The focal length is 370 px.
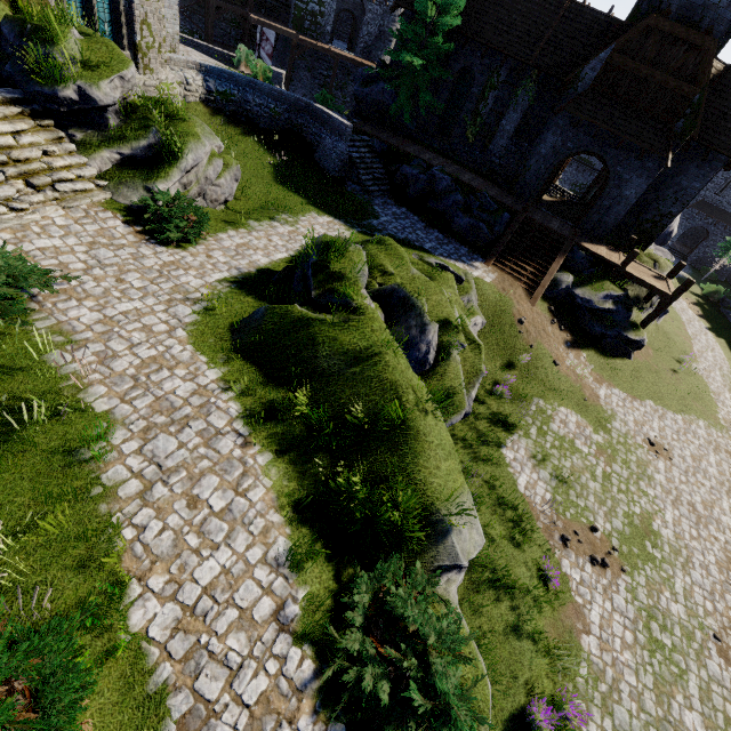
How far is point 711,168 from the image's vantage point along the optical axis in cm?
2022

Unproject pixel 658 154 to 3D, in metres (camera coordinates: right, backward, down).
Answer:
(15.04, -18.77, -10.82)

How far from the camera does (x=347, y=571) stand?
649cm

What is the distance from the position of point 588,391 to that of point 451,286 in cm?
878

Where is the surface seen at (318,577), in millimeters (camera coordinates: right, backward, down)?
(-790, -6094, 3532)

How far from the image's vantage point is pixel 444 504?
7027mm

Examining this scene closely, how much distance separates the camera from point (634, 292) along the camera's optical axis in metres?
22.3

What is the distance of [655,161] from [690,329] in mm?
16380

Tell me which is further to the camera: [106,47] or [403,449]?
[106,47]

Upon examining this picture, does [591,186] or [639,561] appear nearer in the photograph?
[639,561]

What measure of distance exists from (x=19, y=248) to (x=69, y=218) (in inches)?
93.1

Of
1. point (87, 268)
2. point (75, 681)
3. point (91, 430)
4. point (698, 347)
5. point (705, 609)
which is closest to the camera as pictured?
point (75, 681)

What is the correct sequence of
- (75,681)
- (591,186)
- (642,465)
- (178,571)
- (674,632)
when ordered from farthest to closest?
(591,186), (642,465), (674,632), (178,571), (75,681)

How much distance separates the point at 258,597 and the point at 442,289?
1170 cm

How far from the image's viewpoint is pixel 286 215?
50.5ft

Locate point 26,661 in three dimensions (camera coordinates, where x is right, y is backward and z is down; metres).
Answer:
(-3.72, -4.02, 3.26)

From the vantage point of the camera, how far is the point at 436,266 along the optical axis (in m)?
16.4

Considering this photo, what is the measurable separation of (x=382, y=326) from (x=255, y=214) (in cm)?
888

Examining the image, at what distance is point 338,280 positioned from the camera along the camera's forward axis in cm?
1058

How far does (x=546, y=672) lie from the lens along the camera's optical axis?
27.7ft

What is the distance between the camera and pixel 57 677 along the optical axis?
3.95m

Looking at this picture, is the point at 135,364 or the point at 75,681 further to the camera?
the point at 135,364

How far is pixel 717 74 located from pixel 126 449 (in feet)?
102
